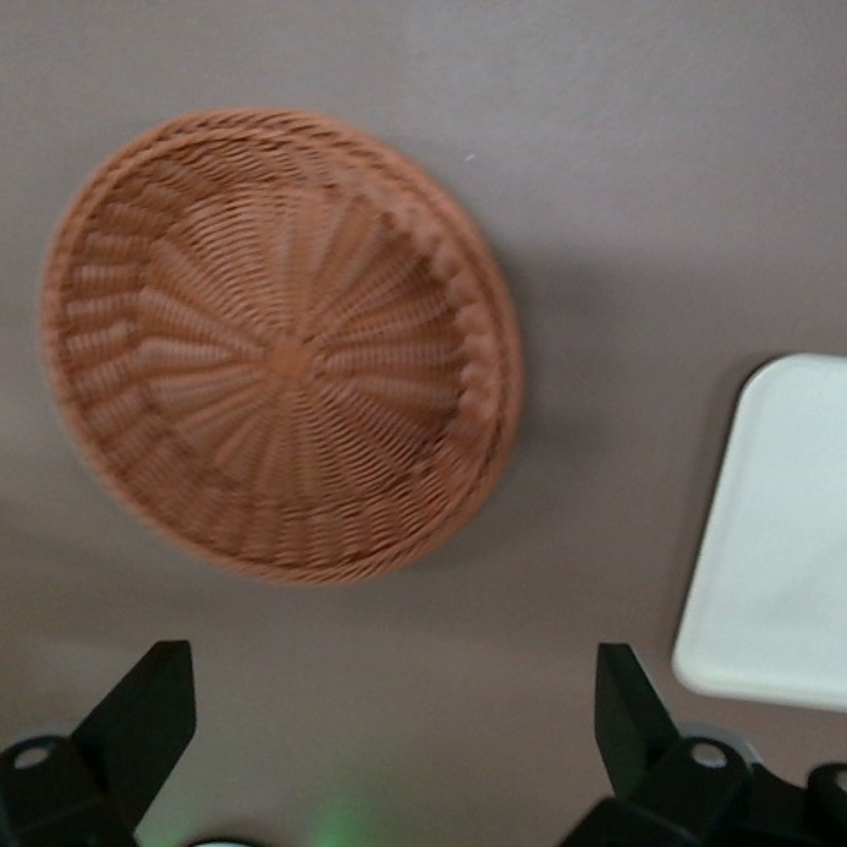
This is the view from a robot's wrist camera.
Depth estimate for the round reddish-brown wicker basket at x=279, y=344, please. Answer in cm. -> 44.7cm.
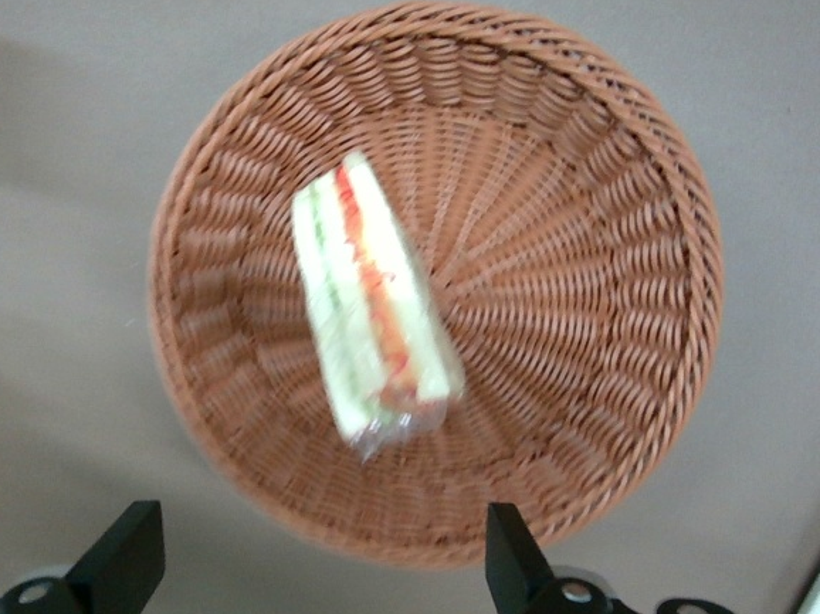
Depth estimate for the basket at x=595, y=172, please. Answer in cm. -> 29.2cm.
